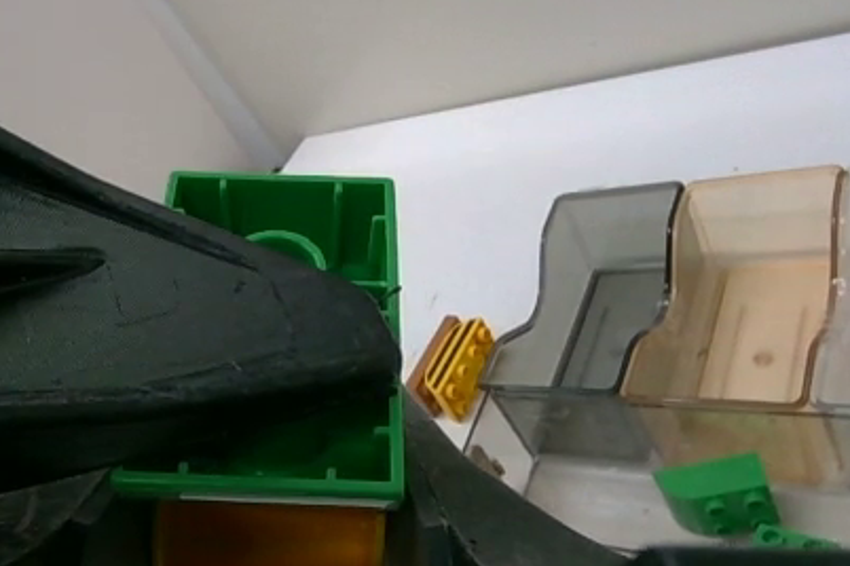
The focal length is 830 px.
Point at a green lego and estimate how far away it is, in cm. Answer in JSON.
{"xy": [717, 497], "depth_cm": 37.1}
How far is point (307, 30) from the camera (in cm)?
83.9
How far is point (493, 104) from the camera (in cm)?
79.4
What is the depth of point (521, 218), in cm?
64.6
